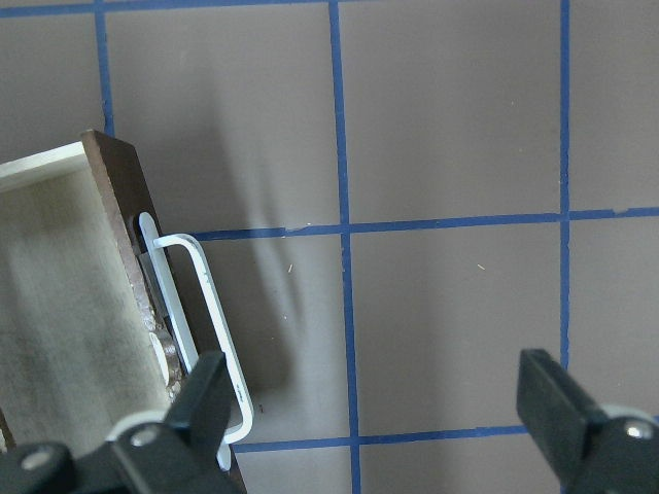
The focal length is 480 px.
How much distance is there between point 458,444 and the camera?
538 mm

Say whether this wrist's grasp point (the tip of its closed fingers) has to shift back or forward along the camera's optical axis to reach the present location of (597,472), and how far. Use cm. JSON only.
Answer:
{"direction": "back", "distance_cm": 7.6}

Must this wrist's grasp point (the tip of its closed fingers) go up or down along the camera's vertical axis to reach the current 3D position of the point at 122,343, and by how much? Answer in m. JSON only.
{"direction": "down", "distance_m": 0.040}

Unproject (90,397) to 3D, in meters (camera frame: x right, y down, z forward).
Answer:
(-0.200, 0.123, 0.389)

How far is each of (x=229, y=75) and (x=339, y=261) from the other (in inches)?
8.69

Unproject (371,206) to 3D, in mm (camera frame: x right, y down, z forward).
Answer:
(35, -41, 506)

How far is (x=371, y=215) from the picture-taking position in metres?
0.507

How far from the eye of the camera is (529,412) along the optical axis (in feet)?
0.447

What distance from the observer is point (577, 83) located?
0.499m

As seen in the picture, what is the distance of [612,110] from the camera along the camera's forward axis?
50.3 centimetres

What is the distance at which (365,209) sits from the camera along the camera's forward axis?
50.6 cm

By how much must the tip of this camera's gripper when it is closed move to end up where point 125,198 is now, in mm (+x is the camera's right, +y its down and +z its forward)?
(-159, -71, 174)

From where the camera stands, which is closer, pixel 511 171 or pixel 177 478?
pixel 177 478

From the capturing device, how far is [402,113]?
0.496 m

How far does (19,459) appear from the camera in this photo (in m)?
0.091

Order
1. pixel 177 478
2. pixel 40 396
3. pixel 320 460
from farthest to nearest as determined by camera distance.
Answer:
pixel 320 460, pixel 40 396, pixel 177 478

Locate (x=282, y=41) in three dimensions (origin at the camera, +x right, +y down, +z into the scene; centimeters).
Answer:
(-5.5, -20.5, 48.4)

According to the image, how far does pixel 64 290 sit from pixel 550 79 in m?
0.497

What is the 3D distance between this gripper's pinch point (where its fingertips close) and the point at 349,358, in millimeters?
373

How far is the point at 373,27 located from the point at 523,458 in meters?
0.496

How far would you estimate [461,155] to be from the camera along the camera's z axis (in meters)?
0.503

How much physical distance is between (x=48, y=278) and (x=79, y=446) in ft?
0.458

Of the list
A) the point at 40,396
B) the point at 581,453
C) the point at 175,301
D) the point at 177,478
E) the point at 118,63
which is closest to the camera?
the point at 177,478

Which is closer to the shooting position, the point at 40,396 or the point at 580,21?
the point at 40,396

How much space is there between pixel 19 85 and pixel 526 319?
579 millimetres

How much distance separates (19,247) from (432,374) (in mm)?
410

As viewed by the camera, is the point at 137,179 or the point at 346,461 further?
the point at 346,461
